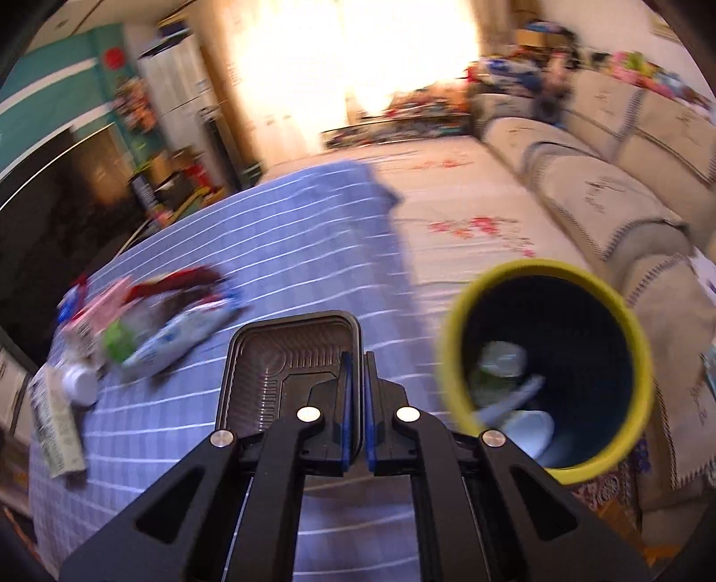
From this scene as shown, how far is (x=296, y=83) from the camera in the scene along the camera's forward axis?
6.426ft

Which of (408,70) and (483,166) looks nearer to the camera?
(483,166)

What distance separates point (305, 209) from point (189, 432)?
0.883 feet

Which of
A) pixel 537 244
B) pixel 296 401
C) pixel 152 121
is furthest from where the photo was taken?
pixel 152 121

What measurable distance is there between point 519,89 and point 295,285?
7.179 ft

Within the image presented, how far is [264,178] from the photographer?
7.126 ft

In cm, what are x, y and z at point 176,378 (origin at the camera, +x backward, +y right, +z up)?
(-19.1, -15.3, -7.3)

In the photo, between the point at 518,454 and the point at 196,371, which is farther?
the point at 196,371

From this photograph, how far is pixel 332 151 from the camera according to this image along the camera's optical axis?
86.91 inches

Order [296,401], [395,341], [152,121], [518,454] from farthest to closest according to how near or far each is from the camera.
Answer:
[152,121] → [395,341] → [296,401] → [518,454]

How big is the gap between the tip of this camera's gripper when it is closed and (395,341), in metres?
0.060

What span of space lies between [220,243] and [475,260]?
0.861 metres

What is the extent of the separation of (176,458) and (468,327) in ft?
0.919

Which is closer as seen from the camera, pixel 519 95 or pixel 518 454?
pixel 518 454

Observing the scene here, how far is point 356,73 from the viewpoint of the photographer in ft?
6.247

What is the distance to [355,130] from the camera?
6.971ft

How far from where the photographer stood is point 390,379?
0.164 metres

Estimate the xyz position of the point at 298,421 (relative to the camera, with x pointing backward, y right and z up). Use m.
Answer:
(-0.074, -0.017, -0.038)

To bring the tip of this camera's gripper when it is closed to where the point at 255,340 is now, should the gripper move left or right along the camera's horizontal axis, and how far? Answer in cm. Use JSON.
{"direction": "left", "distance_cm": 5.2}

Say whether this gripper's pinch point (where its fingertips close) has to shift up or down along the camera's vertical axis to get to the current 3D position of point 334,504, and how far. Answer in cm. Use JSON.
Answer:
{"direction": "down", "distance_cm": 7.8}

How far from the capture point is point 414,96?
6.666 ft

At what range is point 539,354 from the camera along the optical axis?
0.300 meters

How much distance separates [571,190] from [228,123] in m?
2.616

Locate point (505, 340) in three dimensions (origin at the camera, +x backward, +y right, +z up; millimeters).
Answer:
(-303, 186, -59)

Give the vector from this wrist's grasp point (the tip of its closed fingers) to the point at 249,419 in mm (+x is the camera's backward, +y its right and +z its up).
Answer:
(16, -51, -23)

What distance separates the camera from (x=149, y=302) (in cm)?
20.6

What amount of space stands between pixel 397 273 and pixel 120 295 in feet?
1.129
